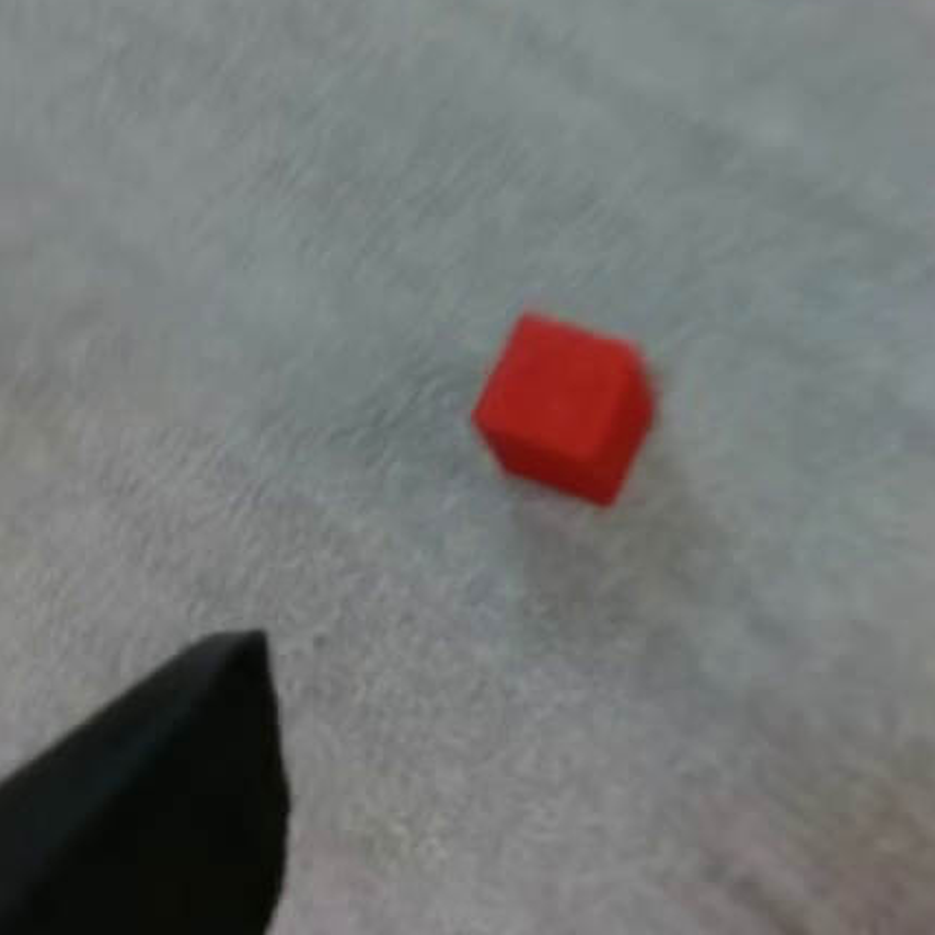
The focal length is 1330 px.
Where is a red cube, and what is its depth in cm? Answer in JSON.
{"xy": [566, 408], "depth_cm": 38.4}
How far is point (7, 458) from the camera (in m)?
0.446
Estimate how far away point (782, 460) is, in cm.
41.0
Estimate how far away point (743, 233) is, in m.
0.448
